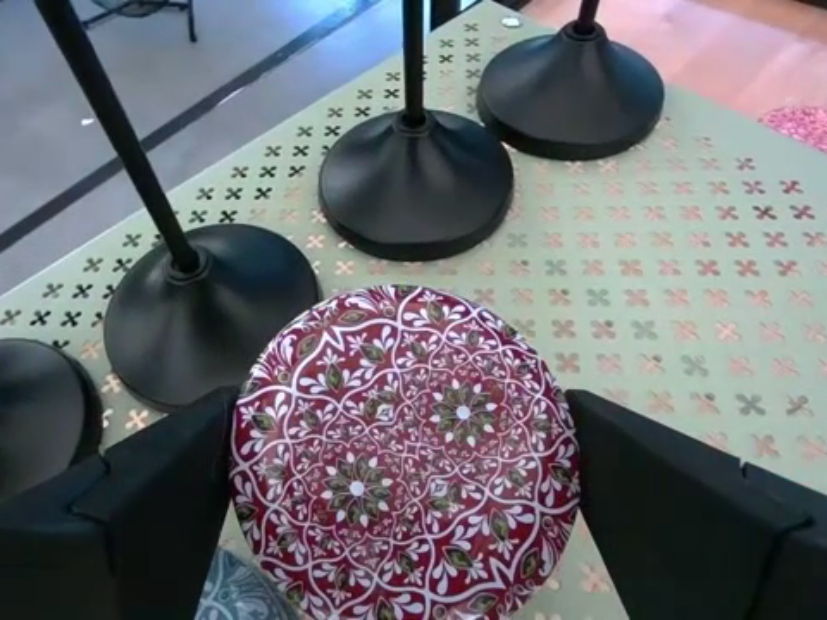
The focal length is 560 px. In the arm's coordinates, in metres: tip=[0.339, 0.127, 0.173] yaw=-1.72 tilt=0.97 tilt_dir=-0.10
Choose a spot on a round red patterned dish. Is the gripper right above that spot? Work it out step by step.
Round red patterned dish: pixel (404, 455)
Where the gripper would land: (399, 412)
Offset right in the image: about 0.000 m
Offset up in the image: about -0.014 m
Image right, in the arm's axes = (cos(yaw), sin(yaw)) = (cos(-1.72), sin(-1.72)) = (-0.149, -0.989)
Image up, in the arm's axes = (-sin(yaw), cos(yaw)) = (0.989, -0.149)
Move = offset right * image right + offset up * image up = 0.000 * (-0.149, -0.989) + (-0.014) * (0.989, -0.149) = (-0.014, 0.002) m
Goal = tip + move = (0.339, 0.127) + (-0.014, 0.002) = (0.325, 0.129) m
Distance to move = sqrt((-0.014)^2 + 0.002^2) = 0.014 m
Lined up (within 0.02 m)? 0.014 < 0.02, so yes
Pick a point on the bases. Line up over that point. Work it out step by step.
Bases: pixel (416, 173)
Where the gripper would land: (399, 412)
Offset right in the image: about 0.010 m
Offset up in the image: about 0.095 m
Image right, in the arm's axes = (cos(yaw), sin(yaw)) = (cos(-1.72), sin(-1.72)) = (-0.149, -0.989)
Image up, in the arm's axes = (-sin(yaw), cos(yaw)) = (0.989, -0.149)
Move = offset right * image right + offset up * image up = 0.010 * (-0.149, -0.989) + 0.095 * (0.989, -0.149) = (0.092, -0.024) m
Goal = tip + move = (0.339, 0.127) + (0.092, -0.024) = (0.431, 0.103) m
Distance to move = sqrt(0.092^2 + (-0.024)^2) = 0.095 m
Lined up to begin with (within 0.02 m)? 0.095 >= 0.02, so no
